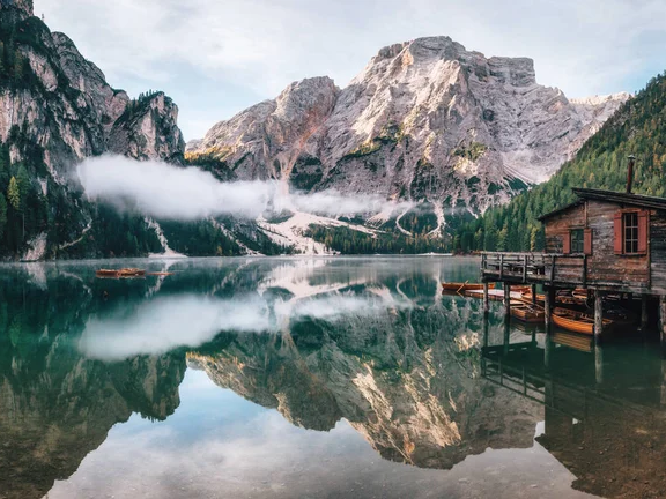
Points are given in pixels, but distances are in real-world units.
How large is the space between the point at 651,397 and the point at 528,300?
26915mm

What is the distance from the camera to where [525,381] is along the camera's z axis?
2425 centimetres

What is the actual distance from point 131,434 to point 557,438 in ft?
49.6

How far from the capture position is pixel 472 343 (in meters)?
34.3

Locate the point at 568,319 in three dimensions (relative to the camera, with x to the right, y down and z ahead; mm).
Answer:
(17551, 5225, 36633)

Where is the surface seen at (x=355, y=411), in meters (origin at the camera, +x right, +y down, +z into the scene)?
(0.94, 6.77, 20.44)

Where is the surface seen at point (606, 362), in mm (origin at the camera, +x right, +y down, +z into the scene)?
(15258, 6296, 27409)

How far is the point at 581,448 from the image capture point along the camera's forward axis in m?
15.6

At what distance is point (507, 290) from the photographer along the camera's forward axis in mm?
43066

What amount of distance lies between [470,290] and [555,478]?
5424 cm

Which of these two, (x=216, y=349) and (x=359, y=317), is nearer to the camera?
(x=216, y=349)

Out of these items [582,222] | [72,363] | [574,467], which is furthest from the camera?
[582,222]

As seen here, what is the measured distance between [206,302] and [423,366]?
39374 mm

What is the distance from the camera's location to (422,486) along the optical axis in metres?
13.4

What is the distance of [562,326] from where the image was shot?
37602 mm

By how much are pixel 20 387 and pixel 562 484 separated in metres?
23.1

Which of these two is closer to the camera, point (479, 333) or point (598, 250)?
point (598, 250)

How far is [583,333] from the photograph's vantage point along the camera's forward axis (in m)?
35.2

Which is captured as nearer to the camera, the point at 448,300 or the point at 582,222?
the point at 582,222

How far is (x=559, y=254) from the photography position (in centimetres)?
3400

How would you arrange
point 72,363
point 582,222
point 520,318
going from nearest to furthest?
point 72,363 → point 582,222 → point 520,318

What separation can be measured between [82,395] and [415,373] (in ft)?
54.3

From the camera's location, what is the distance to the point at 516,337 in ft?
118
